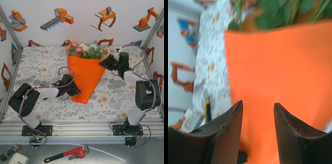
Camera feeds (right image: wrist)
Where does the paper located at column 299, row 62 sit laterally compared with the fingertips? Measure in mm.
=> right: 69
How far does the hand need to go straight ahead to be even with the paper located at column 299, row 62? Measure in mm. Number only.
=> 110
